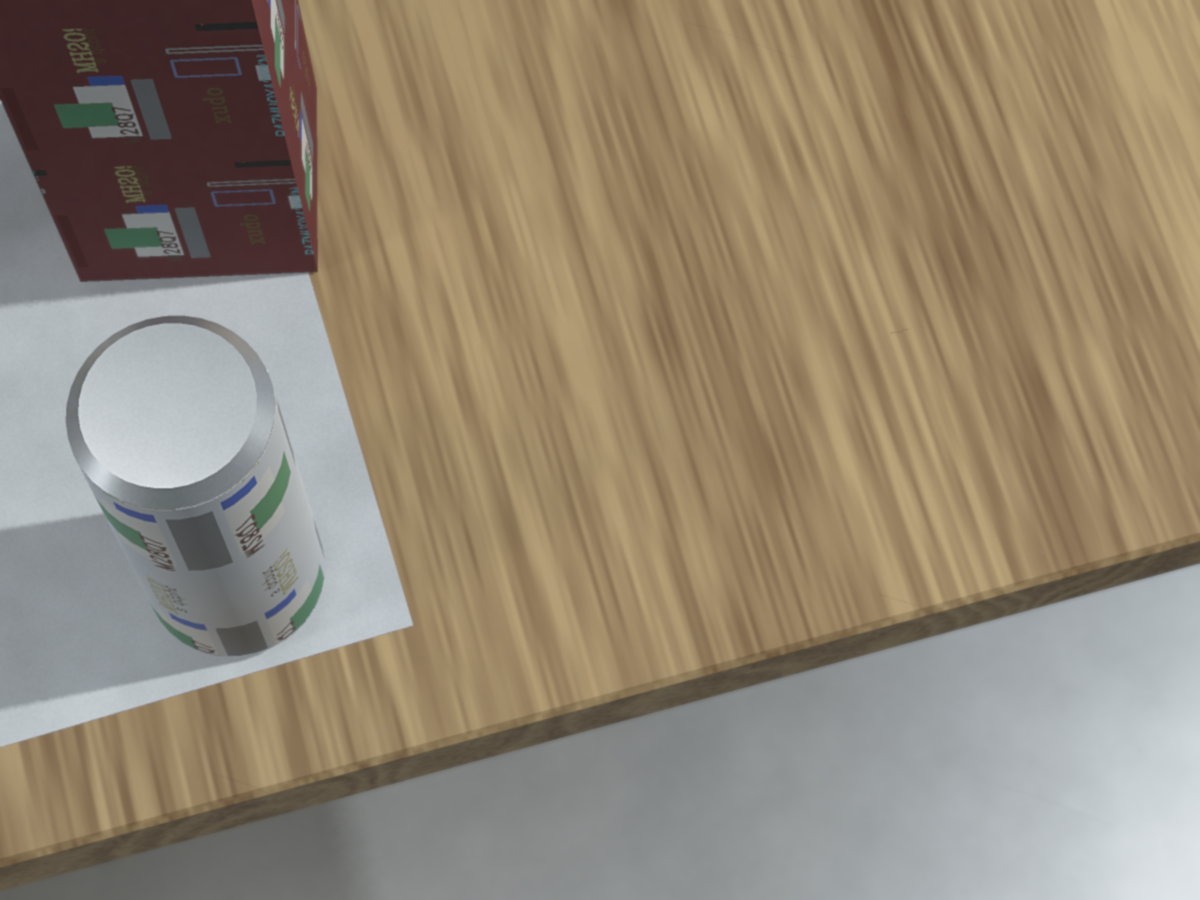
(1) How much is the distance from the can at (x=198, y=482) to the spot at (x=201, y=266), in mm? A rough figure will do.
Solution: 174
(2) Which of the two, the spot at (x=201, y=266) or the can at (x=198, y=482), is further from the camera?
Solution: spot at (x=201, y=266)
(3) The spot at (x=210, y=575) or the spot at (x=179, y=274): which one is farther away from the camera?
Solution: spot at (x=179, y=274)
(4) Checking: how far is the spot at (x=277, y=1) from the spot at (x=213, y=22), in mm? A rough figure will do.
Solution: 57
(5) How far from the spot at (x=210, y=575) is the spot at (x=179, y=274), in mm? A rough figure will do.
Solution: 147
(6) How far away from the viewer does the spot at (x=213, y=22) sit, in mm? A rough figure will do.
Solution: 697
